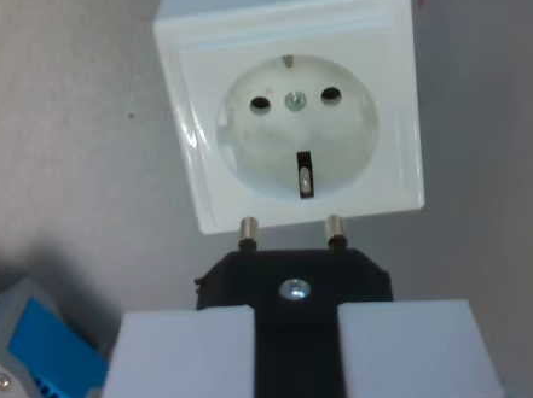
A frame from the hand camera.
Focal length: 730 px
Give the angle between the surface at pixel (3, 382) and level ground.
5°
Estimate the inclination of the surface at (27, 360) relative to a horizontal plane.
88°
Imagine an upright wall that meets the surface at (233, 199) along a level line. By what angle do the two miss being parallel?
90°
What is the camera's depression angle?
59°
